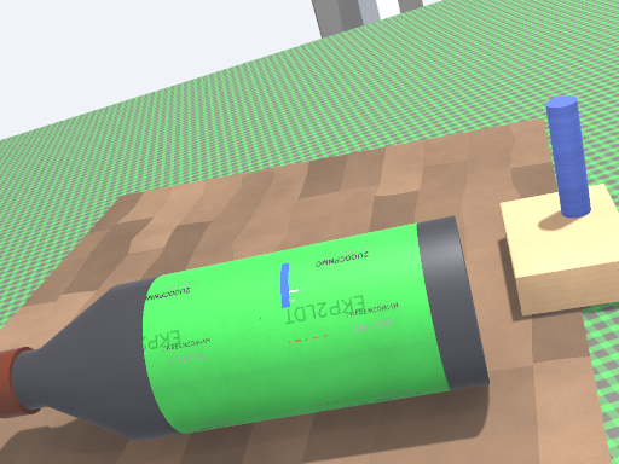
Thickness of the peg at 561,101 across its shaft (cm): 1.4
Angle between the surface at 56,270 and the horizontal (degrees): 5
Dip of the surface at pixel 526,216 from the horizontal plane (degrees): 0
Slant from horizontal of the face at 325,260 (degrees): 10
